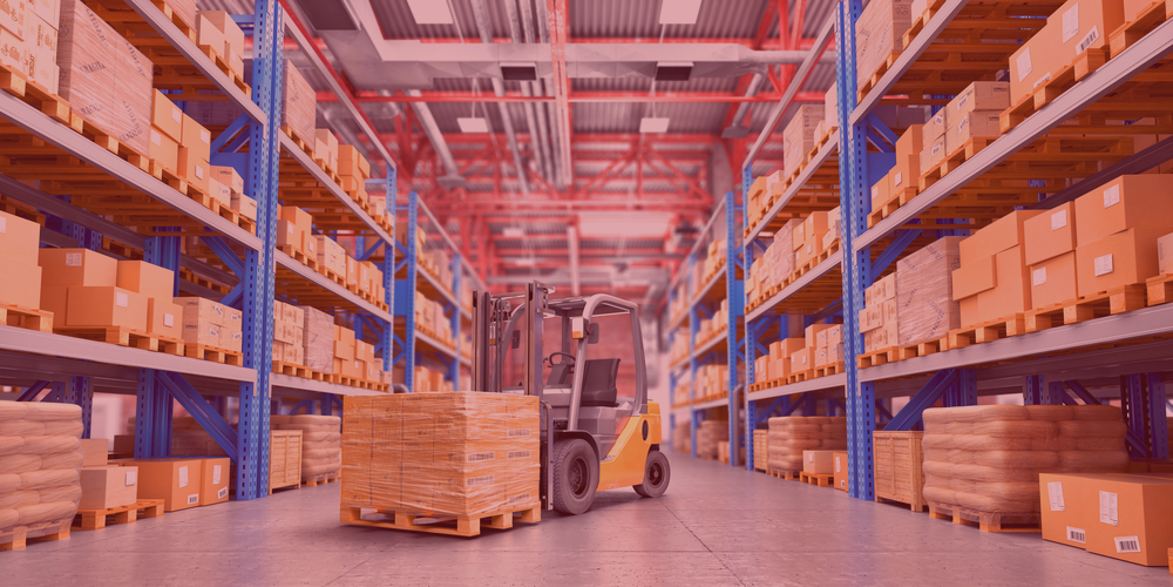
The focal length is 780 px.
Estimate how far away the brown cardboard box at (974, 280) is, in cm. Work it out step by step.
Opposite edges: (996, 255), (953, 299)
Real size ≈ 41.6 cm
Size in pixels = sqrt((996 - 953)^2 + (299 - 255)^2) = 62 px
Depth = focal length * real size / size in pixels = 780 * 41.6 / 62 = 523.4 cm
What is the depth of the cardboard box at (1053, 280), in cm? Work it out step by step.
Opposite edges: (1074, 251), (1032, 308)
Real size ≈ 41.1 cm
Size in pixels = sqrt((1074 - 1032)^2 + (308 - 251)^2) = 71 px
Depth = focal length * real size / size in pixels = 780 * 41.1 / 71 = 451.5 cm
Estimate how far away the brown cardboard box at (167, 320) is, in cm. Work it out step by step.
Opposite edges: (164, 298), (164, 336)
Real size ≈ 29.6 cm
Size in pixels = 336 - 298 = 38 px
Depth = focal length * real size / size in pixels = 780 * 29.6 / 38 = 607.6 cm
